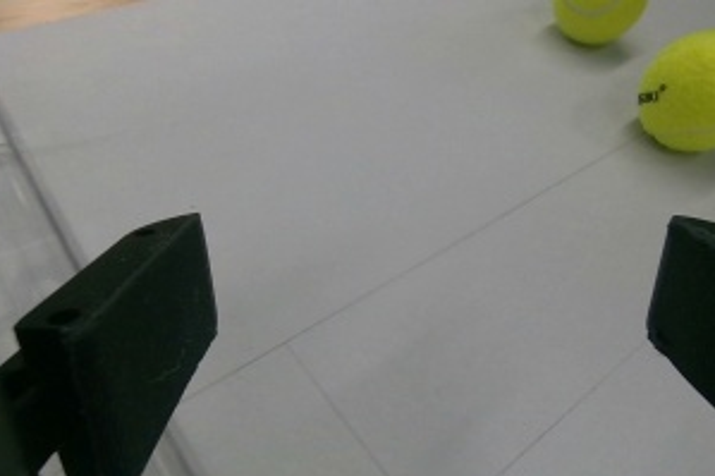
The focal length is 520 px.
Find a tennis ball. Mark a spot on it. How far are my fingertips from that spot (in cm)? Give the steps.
Where the fingertips would meet: at (422, 264), depth ≈ 10.8 cm
Tennis ball: at (704, 89), depth ≈ 27.5 cm
Forward = object depth - fingertip depth = 27.5 - 10.8 = 16.7 cm
Right of the fingertips ≈ 15.8 cm
Down from the fingertips ≈ -10.1 cm
Total distance = √(forward² + right² + down²) = √(16.7² + 15.8² + (-10.1)²) = 25.1 cm
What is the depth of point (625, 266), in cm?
25.7
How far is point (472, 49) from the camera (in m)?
0.369
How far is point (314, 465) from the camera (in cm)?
18.2
